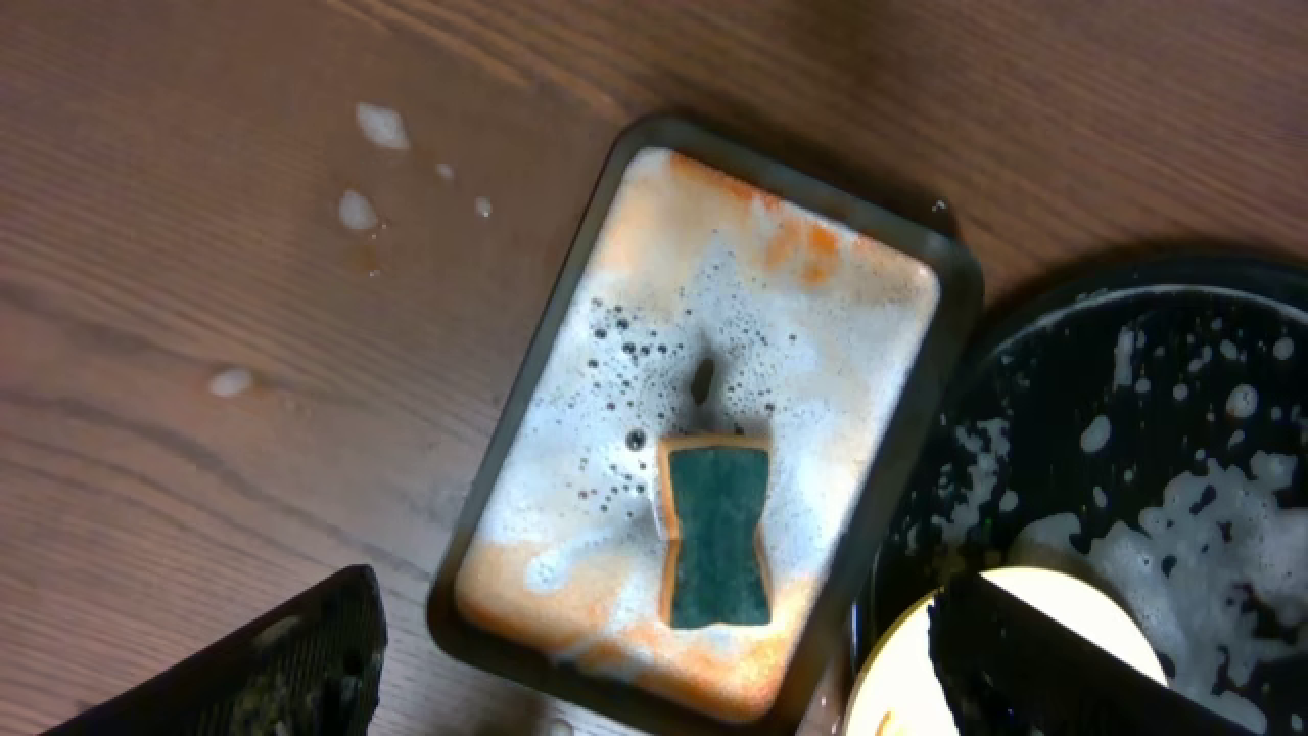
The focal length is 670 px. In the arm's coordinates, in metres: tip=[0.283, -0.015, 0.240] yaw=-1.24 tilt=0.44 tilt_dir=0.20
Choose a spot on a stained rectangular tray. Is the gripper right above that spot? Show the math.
Stained rectangular tray: pixel (601, 407)
Spot straight below the gripper: (626, 425)
Offset right in the image ≈ -0.013 m
Offset up in the image ≈ 0.009 m
Image right, in the arm's axes = (cos(yaw), sin(yaw)) = (cos(-1.24), sin(-1.24)) = (0.325, -0.946)
Image up, in the arm's axes = (-sin(yaw), cos(yaw)) = (0.946, 0.325)
Move = offset right * image right + offset up * image up = -0.013 * (0.325, -0.946) + 0.009 * (0.946, 0.325) = (0.004, 0.015) m
Target = tip + move = (0.283, -0.015) + (0.004, 0.015) = (0.287, 0.000) m
Distance to move = sqrt(0.004^2 + 0.015^2) = 0.016 m
Lined up (within 0.02 m)? 0.016 < 0.02, so yes
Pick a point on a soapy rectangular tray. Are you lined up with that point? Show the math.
Soapy rectangular tray: pixel (497, 655)
Spot straight below the gripper: (626, 425)
Offset right in the image ≈ -0.064 m
Offset up in the image ≈ -0.116 m
Image right, in the arm's axes = (cos(yaw), sin(yaw)) = (cos(-1.24), sin(-1.24)) = (0.325, -0.946)
Image up, in the arm's axes = (-sin(yaw), cos(yaw)) = (0.946, 0.325)
Move = offset right * image right + offset up * image up = -0.064 * (0.325, -0.946) + (-0.116) * (0.946, 0.325) = (-0.131, 0.023) m
Target = tip + move = (0.283, -0.015) + (-0.131, 0.023) = (0.152, 0.008) m
Distance to move = sqrt((-0.131)^2 + 0.023^2) = 0.133 m
Lined up (within 0.02 m)? 0.133 >= 0.02, so no
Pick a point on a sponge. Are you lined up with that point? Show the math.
Sponge: pixel (716, 467)
Spot straight below the gripper: (626, 425)
Offset right in the image ≈ 0.043 m
Offset up in the image ≈ -0.018 m
Image right, in the arm's axes = (cos(yaw), sin(yaw)) = (cos(-1.24), sin(-1.24)) = (0.325, -0.946)
Image up, in the arm's axes = (-sin(yaw), cos(yaw)) = (0.946, 0.325)
Move = offset right * image right + offset up * image up = 0.043 * (0.325, -0.946) + (-0.018) * (0.946, 0.325) = (-0.003, -0.047) m
Target = tip + move = (0.283, -0.015) + (-0.003, -0.047) = (0.280, -0.062) m
Distance to move = sqrt((-0.003)^2 + (-0.047)^2) = 0.047 m
Lined up (within 0.02 m)? 0.047 >= 0.02, so no
